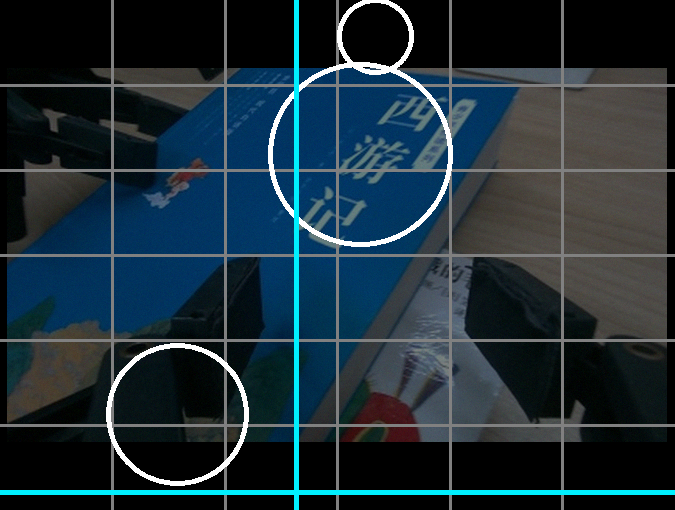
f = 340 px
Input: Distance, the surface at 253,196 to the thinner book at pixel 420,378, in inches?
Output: 3.8 inches
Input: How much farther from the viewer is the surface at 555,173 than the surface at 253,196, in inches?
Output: 1.1 inches
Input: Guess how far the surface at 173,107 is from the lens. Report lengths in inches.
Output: 8.5 inches
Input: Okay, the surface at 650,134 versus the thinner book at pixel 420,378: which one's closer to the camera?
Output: the thinner book at pixel 420,378
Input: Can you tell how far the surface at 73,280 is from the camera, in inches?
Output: 5.4 inches
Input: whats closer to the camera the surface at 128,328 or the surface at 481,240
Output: the surface at 128,328
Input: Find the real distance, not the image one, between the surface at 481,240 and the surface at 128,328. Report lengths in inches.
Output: 5.8 inches
